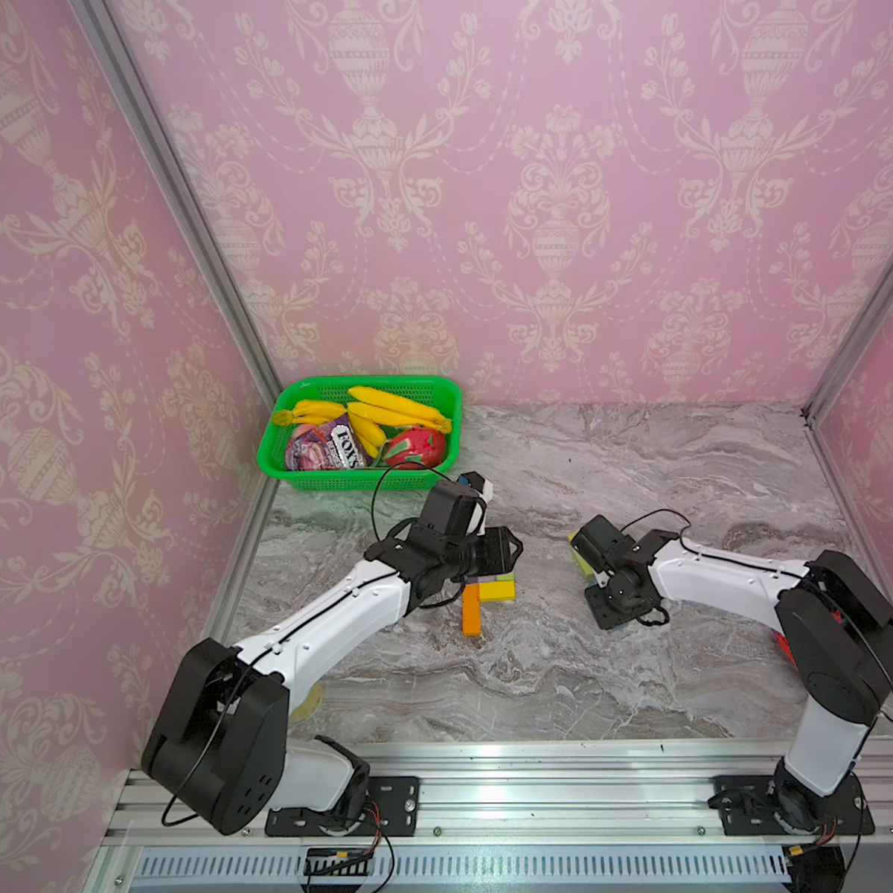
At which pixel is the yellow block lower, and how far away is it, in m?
(494, 591), 0.945 m
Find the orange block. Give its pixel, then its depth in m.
(472, 618), 0.923 m
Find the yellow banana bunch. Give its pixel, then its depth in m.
(367, 411), 1.104 m
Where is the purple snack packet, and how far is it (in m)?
(333, 444), 1.071 m
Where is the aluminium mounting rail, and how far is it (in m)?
(644, 821), 0.745 m
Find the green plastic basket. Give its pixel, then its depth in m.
(443, 395), 1.147 m
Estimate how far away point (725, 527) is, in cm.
104.3
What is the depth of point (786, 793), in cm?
65.9
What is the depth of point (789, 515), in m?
1.059
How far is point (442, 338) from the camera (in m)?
1.110
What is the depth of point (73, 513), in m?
0.698
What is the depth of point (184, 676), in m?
0.443
